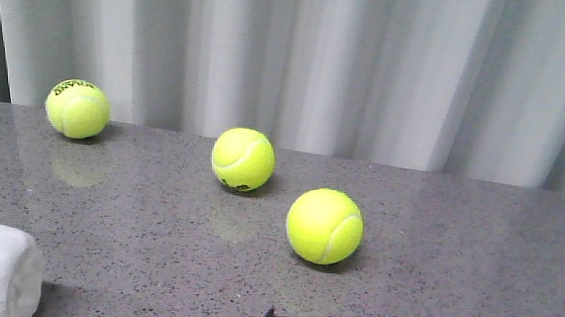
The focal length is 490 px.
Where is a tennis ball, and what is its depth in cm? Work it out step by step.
Position in the image: (76, 105)
Opposite edges: (77, 79), (77, 138)
Apparent size = 138 − 79 = 59 px
Real size ≈ 6.5 cm
Distance from the camera = focal length × real size / apparent size = 490 × 6.5 / 59 = 54.0 cm
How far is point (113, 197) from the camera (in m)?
0.483
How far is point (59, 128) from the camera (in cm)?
55.5
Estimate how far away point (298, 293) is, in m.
0.397
